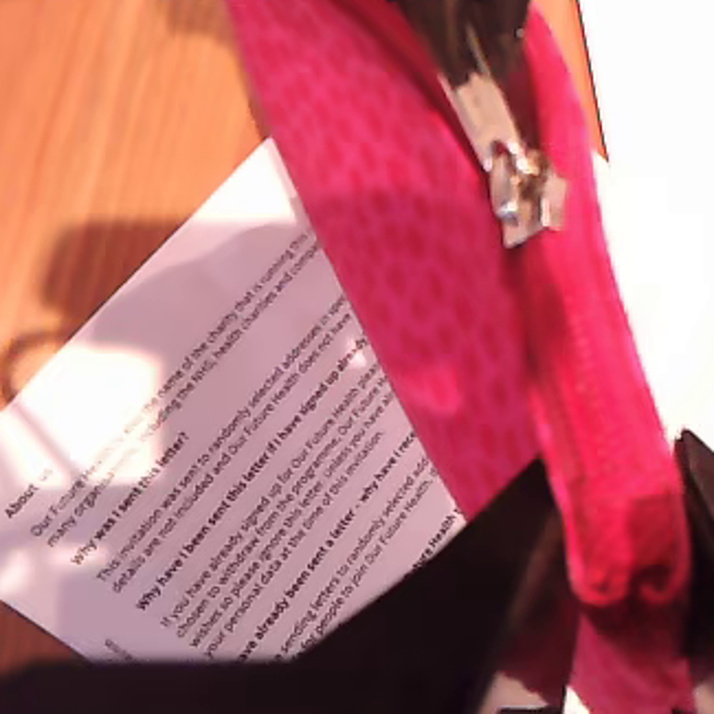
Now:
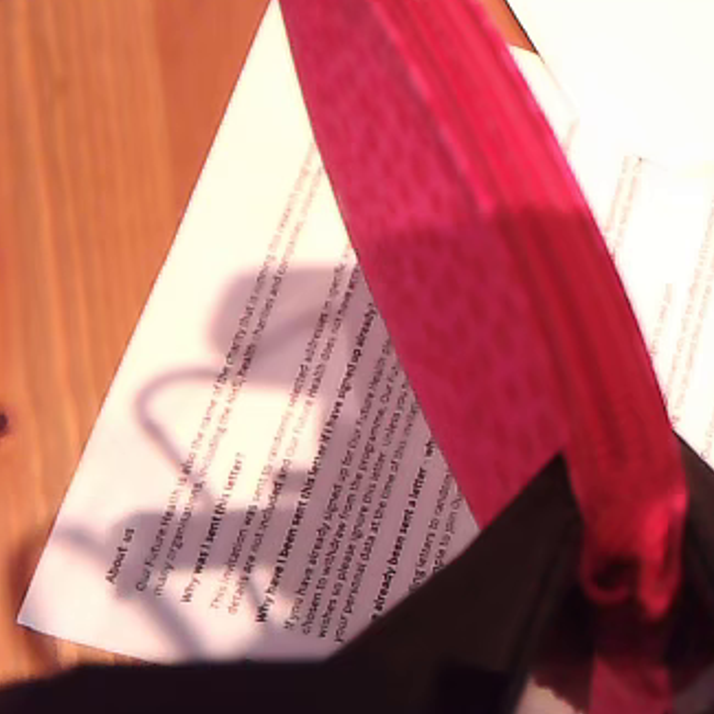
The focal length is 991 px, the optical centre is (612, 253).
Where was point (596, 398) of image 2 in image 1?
moved
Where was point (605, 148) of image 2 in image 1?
[641, 285]
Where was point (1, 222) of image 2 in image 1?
[51, 152]
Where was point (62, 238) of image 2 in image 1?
[105, 189]
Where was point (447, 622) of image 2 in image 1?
on the gripper
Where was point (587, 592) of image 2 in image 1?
on the gripper
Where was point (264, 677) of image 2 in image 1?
on the gripper
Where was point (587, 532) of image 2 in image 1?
on the gripper
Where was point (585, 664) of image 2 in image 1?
on the gripper
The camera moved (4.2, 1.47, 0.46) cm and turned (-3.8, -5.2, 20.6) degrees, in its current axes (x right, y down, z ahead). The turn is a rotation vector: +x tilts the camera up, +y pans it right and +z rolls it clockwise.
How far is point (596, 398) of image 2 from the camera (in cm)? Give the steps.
Same point in image 1: it moved, so can't triangulate
Depth by eye ~ 10.9 cm
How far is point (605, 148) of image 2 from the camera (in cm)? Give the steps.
Same point in image 1: (641, 285)
Lens distortion: small
With the camera's turn undone = (641, 285) rotated by (3.8, 5.2, -20.6) degrees = (727, 192)
Parallax in x = 727 - 605 = 122 px
Pixels from centre = 727 - 612 = 115 px
Depth = (focal length * move right - pixels from centre * move ahead) / parallax = (991 * 4.2 - 115 * 0.46) / 122 = (4162.2 - 52.9) / 122 = 4109.3 / 122 = 33.7 cm
